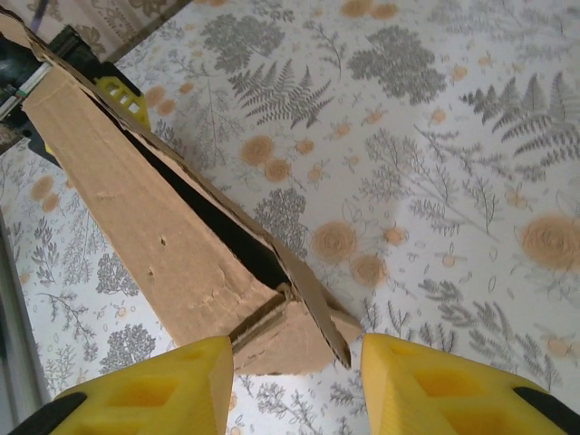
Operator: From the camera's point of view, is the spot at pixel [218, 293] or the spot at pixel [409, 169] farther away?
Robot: spot at pixel [409, 169]
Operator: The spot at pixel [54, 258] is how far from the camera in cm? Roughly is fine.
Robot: 43
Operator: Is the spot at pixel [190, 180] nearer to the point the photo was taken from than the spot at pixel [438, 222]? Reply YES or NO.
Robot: YES
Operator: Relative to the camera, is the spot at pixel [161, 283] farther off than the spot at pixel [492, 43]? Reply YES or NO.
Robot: NO
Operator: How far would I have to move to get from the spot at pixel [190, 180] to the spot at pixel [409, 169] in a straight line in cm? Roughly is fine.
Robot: 23
